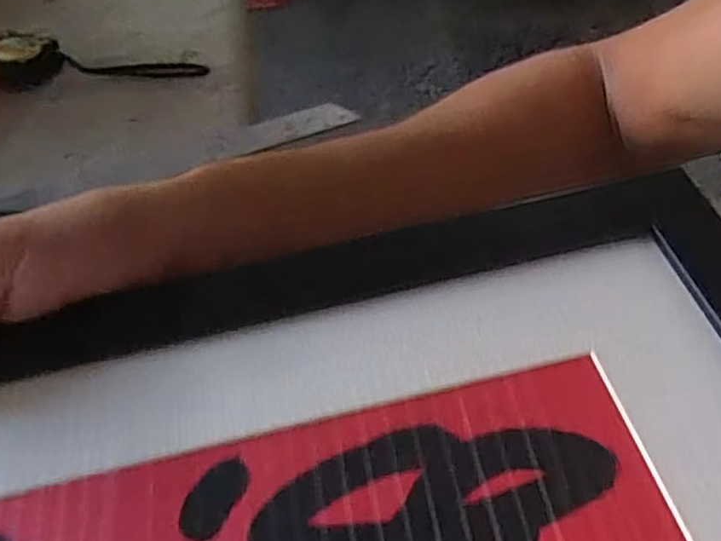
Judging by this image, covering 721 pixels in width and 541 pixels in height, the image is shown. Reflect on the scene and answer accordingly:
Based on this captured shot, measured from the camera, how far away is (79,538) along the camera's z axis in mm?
159

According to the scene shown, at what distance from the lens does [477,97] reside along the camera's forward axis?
0.966 ft

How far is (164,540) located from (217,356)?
0.05 m

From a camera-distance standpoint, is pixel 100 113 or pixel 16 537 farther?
pixel 100 113

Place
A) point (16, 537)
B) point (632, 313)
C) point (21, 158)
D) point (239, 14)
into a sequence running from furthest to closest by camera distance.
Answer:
point (239, 14) > point (21, 158) > point (632, 313) > point (16, 537)

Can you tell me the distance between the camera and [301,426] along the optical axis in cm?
17.2

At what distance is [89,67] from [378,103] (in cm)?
136.2

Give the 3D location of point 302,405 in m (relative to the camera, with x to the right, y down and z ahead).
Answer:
(-0.015, 0.036, 0.174)

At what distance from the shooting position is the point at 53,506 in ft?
0.54

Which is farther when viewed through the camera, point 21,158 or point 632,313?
point 21,158

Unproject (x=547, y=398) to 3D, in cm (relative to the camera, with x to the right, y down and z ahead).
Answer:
(4.8, 3.3, 17.2)

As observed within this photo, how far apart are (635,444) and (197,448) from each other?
0.11 m

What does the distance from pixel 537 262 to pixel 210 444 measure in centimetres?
10.6

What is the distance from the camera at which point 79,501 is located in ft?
0.54

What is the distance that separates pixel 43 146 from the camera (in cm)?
72.5

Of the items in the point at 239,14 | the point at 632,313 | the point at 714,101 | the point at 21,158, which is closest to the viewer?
the point at 632,313

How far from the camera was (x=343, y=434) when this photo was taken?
17.0 cm

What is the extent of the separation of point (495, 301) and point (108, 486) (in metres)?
0.11

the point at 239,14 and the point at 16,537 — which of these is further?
the point at 239,14

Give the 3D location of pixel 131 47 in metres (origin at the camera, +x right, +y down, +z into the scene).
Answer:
(-0.292, -0.285, 0.858)

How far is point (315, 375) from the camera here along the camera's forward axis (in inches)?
7.03

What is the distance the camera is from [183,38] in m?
0.85

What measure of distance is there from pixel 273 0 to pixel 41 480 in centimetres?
238.5
